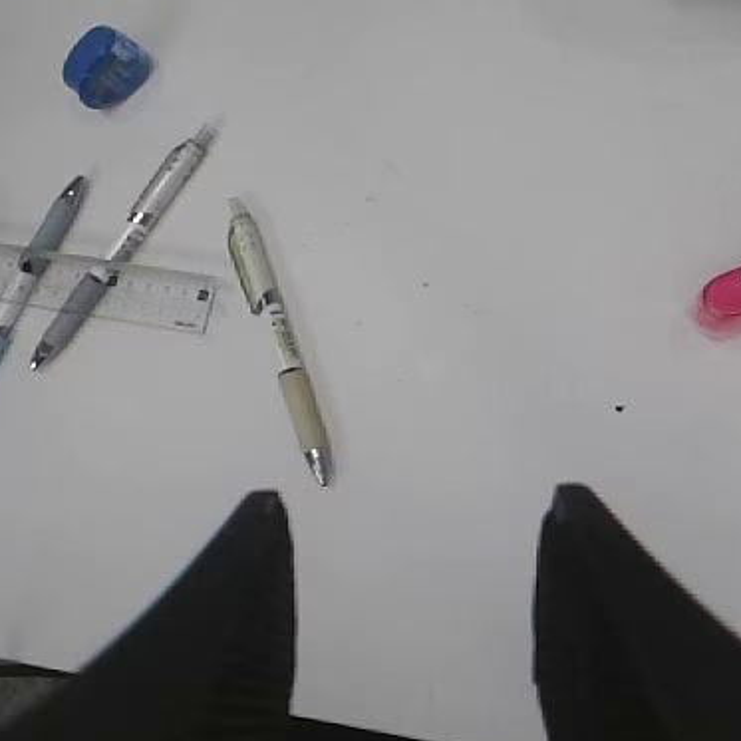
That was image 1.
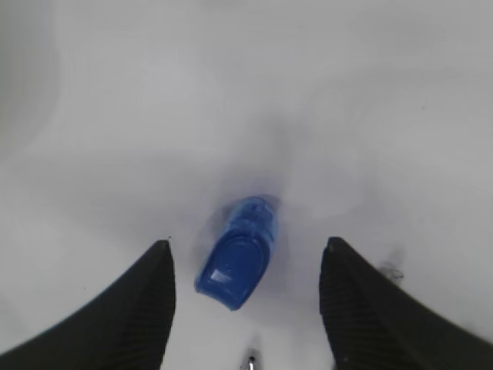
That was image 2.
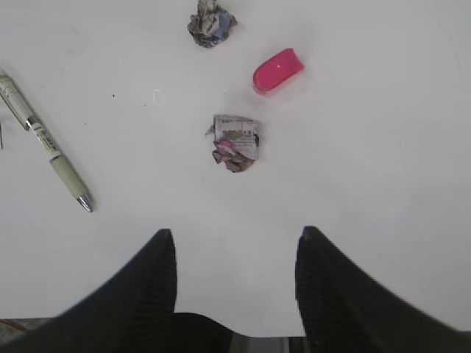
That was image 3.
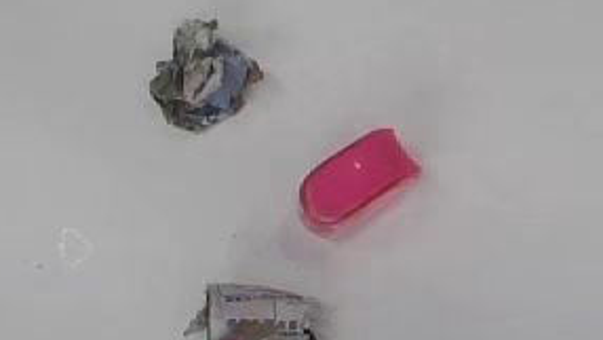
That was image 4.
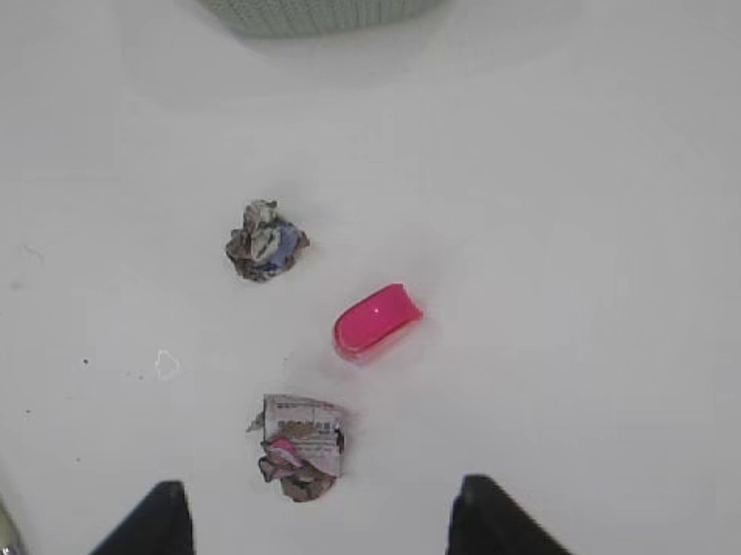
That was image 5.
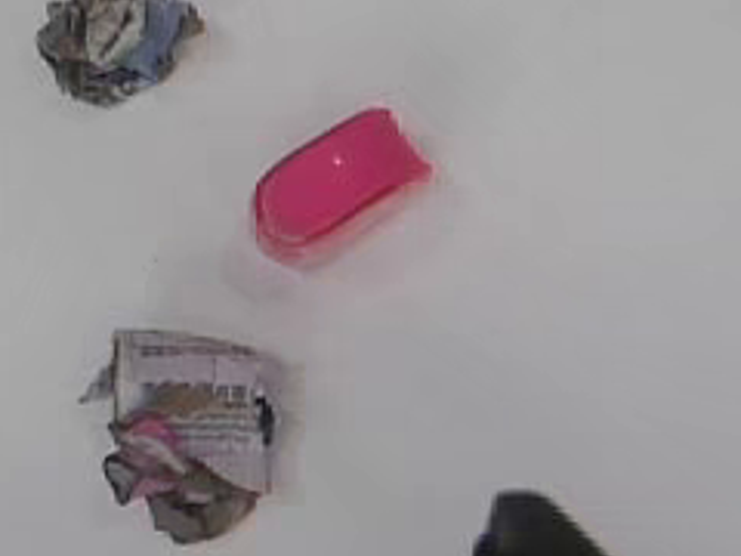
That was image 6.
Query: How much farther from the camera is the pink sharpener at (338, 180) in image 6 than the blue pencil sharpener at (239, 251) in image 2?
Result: 0.188 metres
